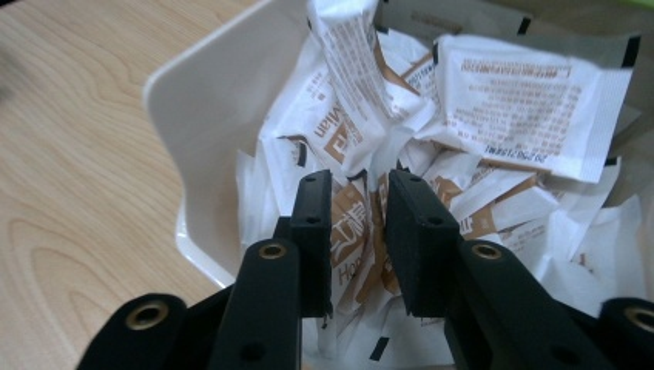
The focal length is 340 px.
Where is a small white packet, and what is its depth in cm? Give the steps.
Pixel: (532, 99)
Edges: (517, 165), (539, 37)
Apparent span = √((539 − 517)² + (165 − 37)²) = 130 px
Physical span ≈ 4.8 cm
Distance = focal length × physical span ÷ apparent span = 340 × 4.8 ÷ 130 = 12.6 cm
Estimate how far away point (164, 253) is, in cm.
18.4
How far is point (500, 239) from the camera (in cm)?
11.1
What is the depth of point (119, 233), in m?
0.19
